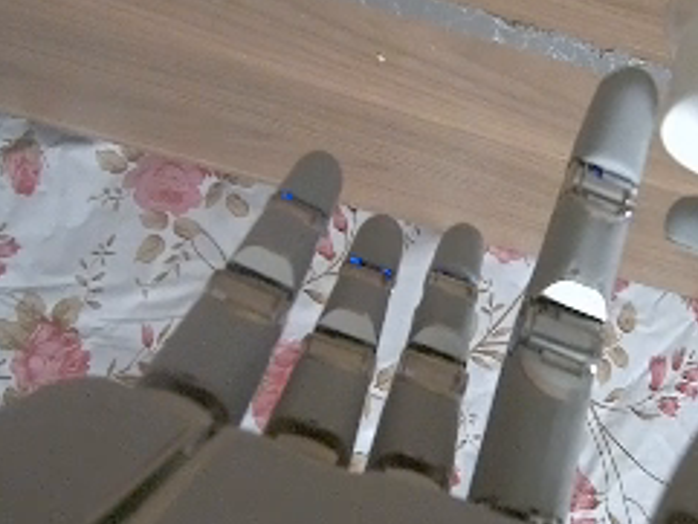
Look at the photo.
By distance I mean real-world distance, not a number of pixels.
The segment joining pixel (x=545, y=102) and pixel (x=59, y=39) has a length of 28.7 centimeters.
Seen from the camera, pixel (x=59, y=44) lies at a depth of 43.4 centimeters.
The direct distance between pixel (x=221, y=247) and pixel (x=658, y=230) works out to 34.4 centimeters.
